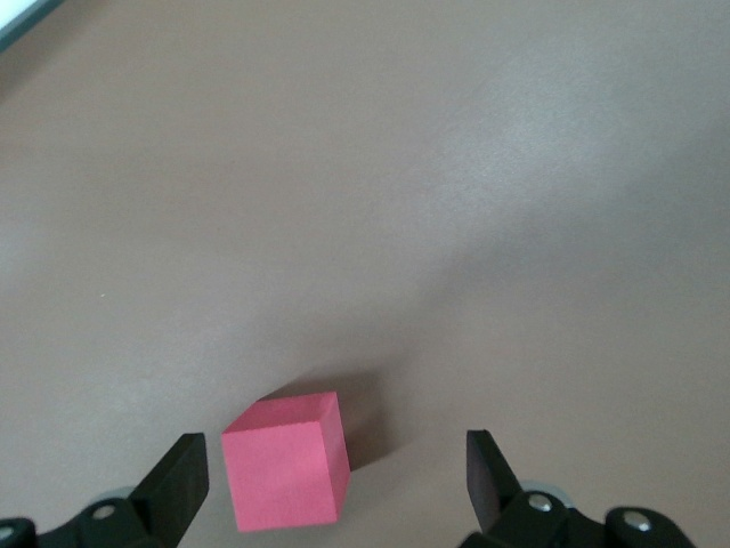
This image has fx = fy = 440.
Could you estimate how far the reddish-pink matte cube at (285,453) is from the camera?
25.2 cm
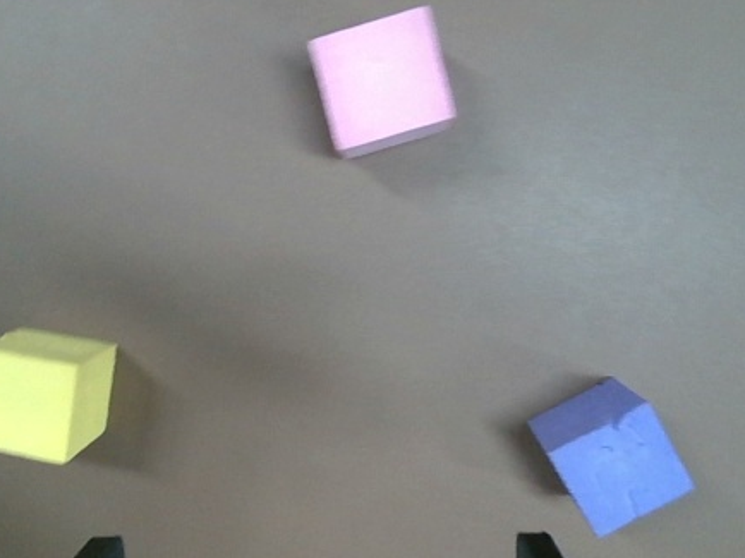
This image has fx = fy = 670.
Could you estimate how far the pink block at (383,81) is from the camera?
34.6 cm
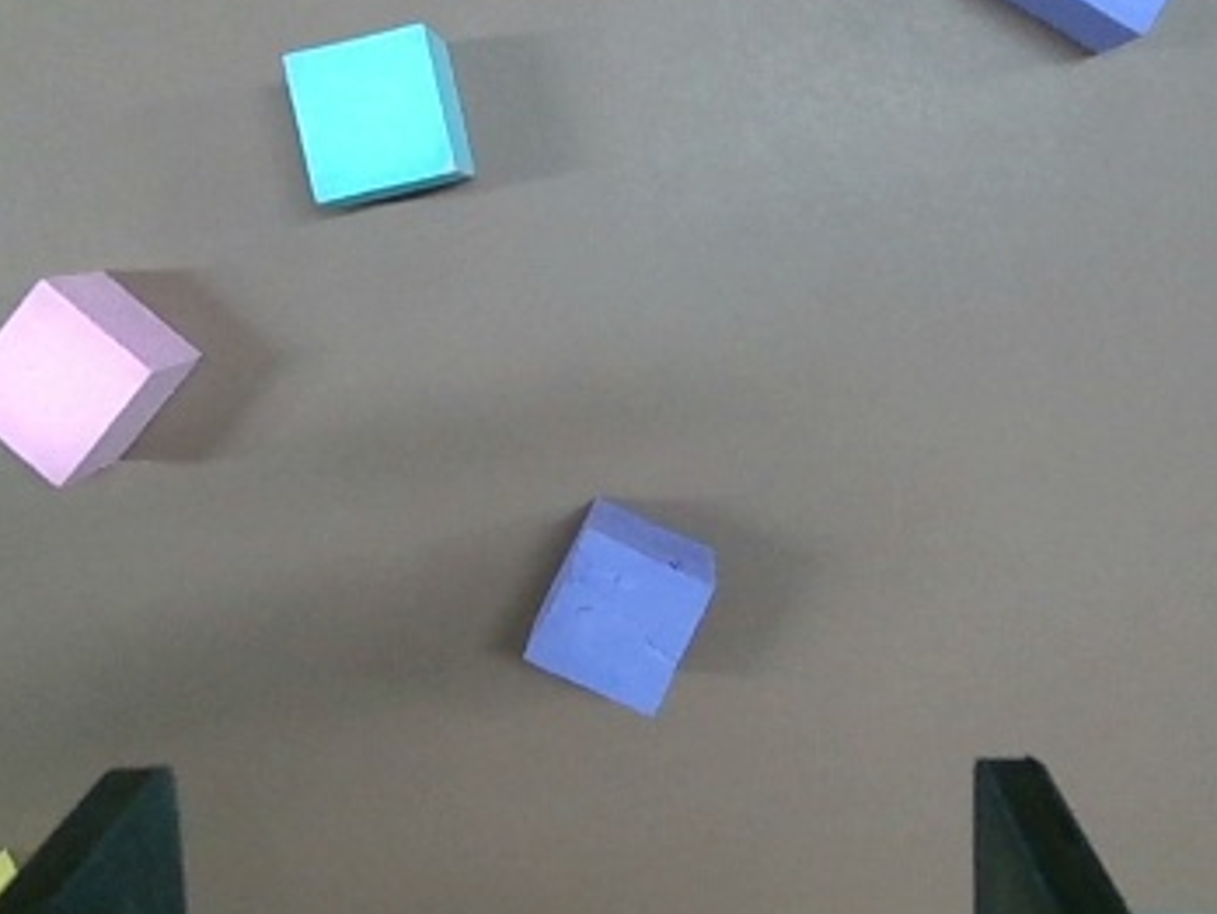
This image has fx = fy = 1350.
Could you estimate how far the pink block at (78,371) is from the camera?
54.6 cm
